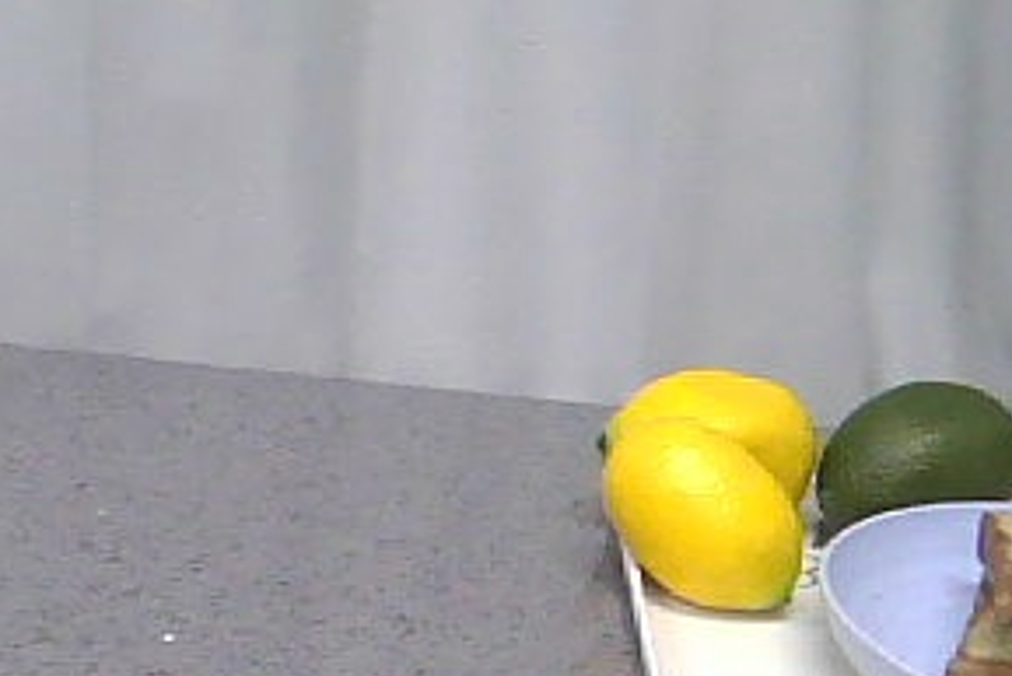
Toward the green fruit at x=919, y=443, the plate at x=905, y=565 must move in the image in this vertical direction: up.
Horizontal move in the image needed to bring the green fruit at x=919, y=443 to the whole lemon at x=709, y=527: left.
In this picture, the whole lemon is positioned, with respect to the plate at x=905, y=565, to the left.
